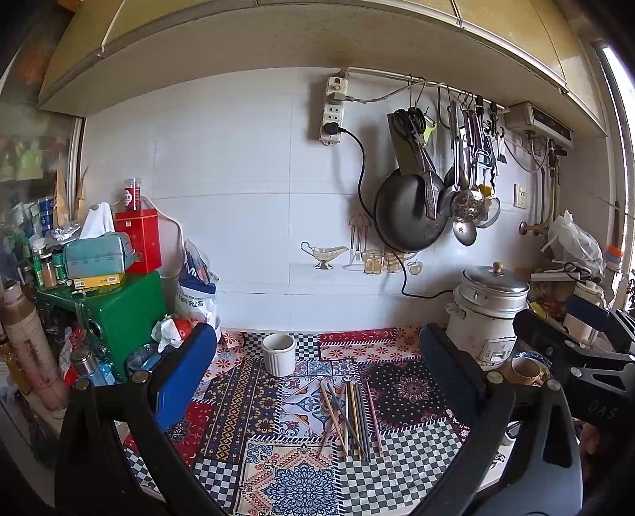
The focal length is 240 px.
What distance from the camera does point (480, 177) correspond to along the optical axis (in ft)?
1.940

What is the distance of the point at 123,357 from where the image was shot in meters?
0.425

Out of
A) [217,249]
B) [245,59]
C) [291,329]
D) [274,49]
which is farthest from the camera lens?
[291,329]

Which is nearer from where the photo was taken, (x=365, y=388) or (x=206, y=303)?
(x=365, y=388)

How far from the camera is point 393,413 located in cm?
45.8

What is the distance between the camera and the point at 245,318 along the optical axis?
0.734 meters

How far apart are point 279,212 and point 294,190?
72mm

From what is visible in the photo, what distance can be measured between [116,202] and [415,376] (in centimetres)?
110.3

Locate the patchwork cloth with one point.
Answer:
[301,488]

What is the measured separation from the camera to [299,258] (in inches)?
27.28

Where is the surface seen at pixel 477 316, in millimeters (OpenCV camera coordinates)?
(422, 162, 532)

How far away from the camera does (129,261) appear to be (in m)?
0.526

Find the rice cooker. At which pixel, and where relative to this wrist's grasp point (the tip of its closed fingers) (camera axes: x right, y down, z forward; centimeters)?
(486, 313), offset (43.5, 11.4, 37.8)

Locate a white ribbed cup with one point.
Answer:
(279, 354)

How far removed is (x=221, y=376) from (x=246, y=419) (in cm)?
16.7

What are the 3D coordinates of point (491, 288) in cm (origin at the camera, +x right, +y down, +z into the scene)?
(44.9, 8.6, 51.2)

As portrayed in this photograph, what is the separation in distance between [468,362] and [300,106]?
0.692 meters

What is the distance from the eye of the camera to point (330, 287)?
2.356 ft

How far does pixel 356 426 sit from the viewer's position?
1.390ft
